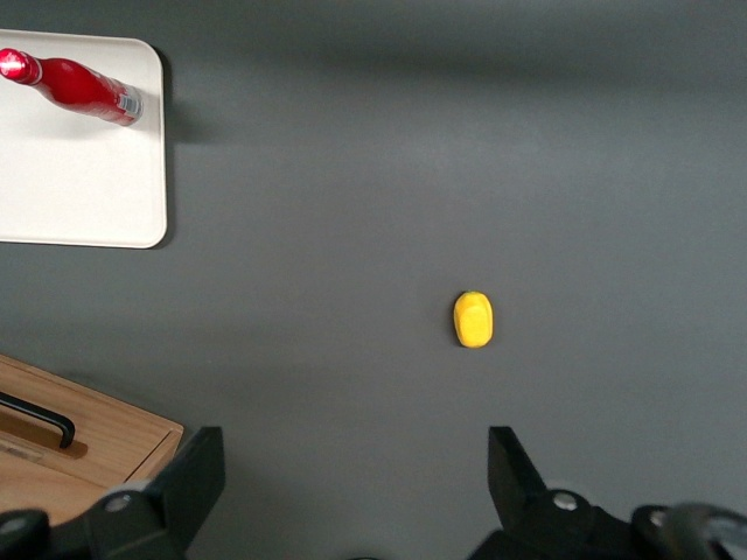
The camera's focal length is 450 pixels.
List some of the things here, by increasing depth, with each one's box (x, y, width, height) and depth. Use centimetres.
1. red bottle: [0, 48, 142, 78]; 45.2 cm
2. wooden drawer box: [0, 356, 183, 168]; 57.5 cm
3. white tray: [0, 29, 167, 220]; 59.8 cm
4. yellow computer mouse: [454, 292, 39, 56]; 60.9 cm

